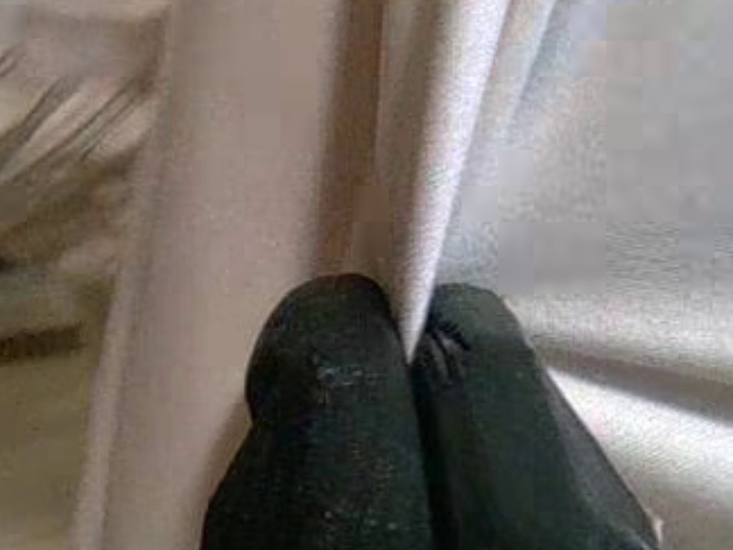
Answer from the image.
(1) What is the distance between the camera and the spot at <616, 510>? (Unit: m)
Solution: approx. 0.066 m
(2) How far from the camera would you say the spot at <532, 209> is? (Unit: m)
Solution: approx. 0.095 m
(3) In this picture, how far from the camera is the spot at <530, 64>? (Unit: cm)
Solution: approx. 8.7 cm
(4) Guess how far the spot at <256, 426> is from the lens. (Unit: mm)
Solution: approx. 71 mm
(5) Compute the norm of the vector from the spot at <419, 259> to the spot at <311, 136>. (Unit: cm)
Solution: approx. 3.2 cm
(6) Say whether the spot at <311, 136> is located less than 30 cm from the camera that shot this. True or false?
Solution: true
